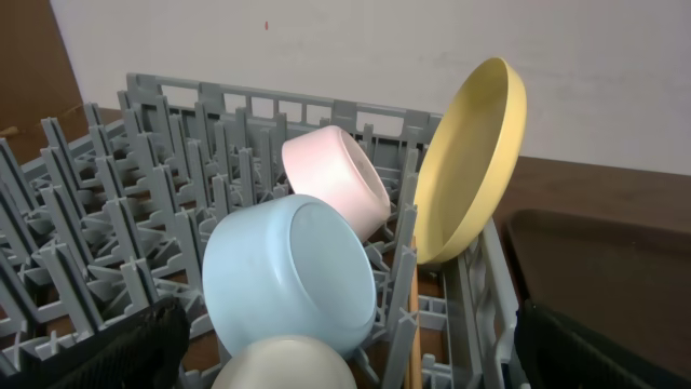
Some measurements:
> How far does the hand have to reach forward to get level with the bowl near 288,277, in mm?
Still 71mm.
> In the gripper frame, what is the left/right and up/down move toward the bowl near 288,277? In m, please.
Move the gripper 0.029m left and 0.044m down.
